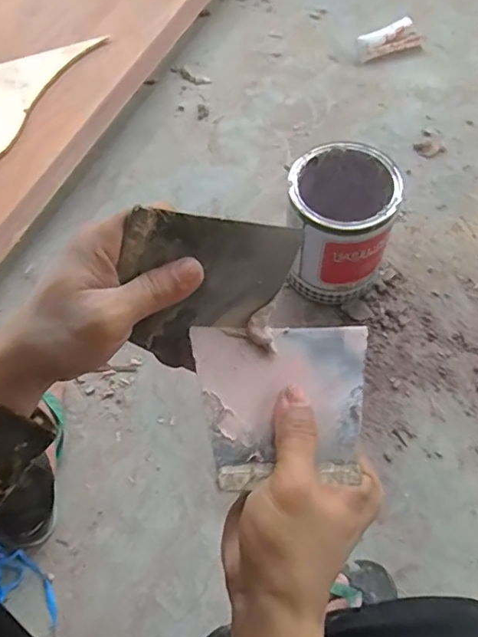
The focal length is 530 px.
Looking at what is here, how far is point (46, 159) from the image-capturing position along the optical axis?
897 millimetres

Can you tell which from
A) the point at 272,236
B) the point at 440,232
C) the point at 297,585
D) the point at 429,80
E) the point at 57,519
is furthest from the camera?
the point at 429,80

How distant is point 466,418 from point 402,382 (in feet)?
0.35

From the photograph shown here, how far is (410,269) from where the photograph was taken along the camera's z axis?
90.8 cm

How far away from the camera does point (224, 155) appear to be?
1.00m

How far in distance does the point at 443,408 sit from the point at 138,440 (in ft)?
1.54

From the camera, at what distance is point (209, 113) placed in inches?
41.74

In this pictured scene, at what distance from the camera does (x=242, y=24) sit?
1.14 meters

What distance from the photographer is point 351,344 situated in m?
0.34

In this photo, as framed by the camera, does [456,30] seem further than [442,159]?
Yes

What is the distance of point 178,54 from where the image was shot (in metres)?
1.12

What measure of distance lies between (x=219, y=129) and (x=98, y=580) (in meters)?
0.81

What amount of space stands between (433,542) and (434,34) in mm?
993

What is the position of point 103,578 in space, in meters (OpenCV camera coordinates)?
(-0.187, 0.358, 0.728)

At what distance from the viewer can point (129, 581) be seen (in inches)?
28.59

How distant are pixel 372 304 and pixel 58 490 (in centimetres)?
56.7

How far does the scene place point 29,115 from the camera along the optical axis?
0.93m

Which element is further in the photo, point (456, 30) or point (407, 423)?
point (456, 30)

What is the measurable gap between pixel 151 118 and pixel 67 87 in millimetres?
163

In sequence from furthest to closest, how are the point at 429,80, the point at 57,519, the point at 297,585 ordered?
the point at 429,80 → the point at 57,519 → the point at 297,585

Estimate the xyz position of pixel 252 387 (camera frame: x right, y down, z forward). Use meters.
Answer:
(0.008, 0.042, 0.324)

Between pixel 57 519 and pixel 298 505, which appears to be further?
pixel 57 519

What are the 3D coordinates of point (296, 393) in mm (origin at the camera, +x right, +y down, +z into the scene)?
(34, 45, 315)
